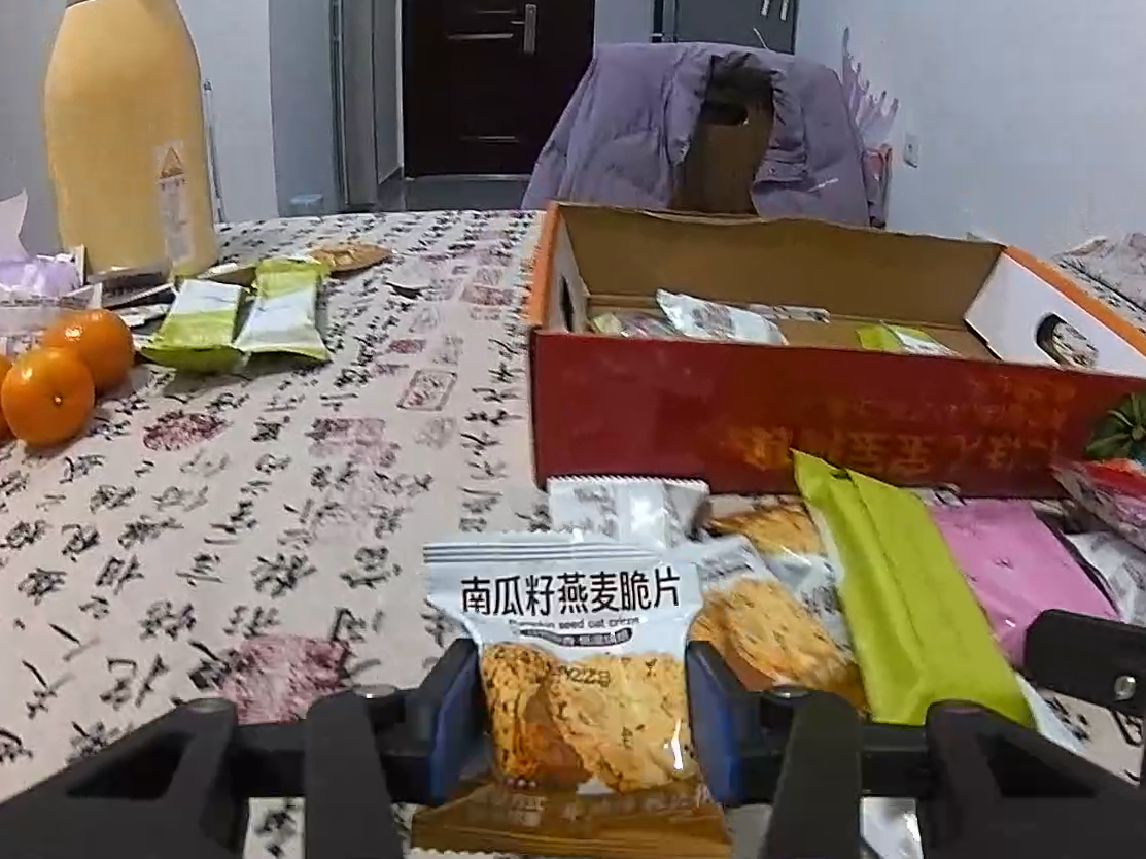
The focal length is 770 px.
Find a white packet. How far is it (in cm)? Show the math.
Position in the image: (646, 511)
Edges: (547, 507), (697, 517)
Size in pixels = √((697 - 547)² + (517 - 507)²) = 150 px
Physical size ≈ 5.7 cm
Depth = focal length × physical size / size in pixels = 770 × 5.7 / 150 = 29.3 cm
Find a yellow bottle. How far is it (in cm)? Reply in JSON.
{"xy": [126, 83], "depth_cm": 44.8}
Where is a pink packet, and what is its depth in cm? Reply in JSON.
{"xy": [1017, 567], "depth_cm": 24.8}
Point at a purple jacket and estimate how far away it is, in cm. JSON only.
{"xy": [618, 143], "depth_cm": 119.9}
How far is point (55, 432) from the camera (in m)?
0.326
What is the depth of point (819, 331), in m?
0.489
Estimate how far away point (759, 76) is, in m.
1.151
